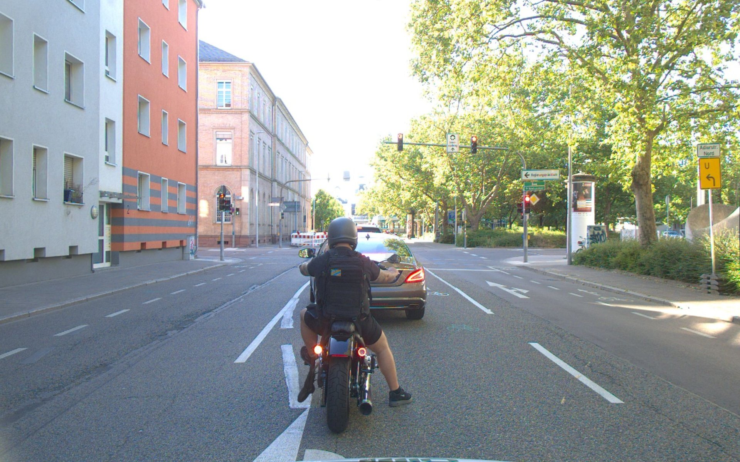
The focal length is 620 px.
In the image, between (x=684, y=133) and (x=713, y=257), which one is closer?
(x=713, y=257)

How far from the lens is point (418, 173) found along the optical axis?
233ft

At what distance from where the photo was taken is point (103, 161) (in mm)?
20180

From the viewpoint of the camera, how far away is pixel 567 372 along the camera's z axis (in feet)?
22.4

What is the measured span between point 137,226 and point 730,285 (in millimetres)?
19177

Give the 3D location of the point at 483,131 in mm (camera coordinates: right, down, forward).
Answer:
(8566, -7262, 49397)

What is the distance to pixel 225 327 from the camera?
9888mm

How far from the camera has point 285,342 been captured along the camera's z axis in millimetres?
8493

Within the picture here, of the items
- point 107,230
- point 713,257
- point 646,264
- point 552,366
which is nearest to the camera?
point 552,366

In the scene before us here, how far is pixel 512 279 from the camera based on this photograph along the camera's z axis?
2019cm

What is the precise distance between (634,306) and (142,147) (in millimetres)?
18304

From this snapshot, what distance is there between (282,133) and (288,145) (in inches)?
185

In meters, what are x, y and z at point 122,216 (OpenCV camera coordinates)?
(-8.91, -0.35, 21.89)

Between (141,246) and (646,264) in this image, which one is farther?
(141,246)

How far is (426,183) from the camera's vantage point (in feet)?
229

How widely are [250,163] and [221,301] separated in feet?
119

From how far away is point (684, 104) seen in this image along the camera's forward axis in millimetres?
23603

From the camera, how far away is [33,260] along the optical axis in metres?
16.4

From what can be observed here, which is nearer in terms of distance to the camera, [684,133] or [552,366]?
[552,366]

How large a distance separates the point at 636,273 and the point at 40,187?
59.3 feet

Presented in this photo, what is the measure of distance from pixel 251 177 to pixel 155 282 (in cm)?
3173

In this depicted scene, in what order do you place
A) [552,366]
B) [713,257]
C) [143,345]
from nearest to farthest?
1. [552,366]
2. [143,345]
3. [713,257]

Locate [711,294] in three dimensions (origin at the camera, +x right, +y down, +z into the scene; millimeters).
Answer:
(7900, 1515, 14653)
